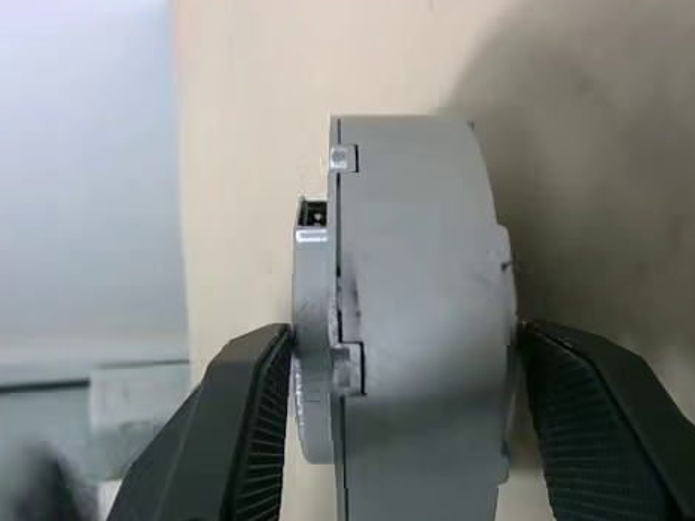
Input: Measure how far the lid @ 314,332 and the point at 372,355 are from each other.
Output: 1.9 cm
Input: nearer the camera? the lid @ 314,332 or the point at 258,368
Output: the point at 258,368
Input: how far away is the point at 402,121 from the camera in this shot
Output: 10.6 cm
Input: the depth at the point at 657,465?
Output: 6.3 cm
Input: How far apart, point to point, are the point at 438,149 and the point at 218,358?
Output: 4.9 cm
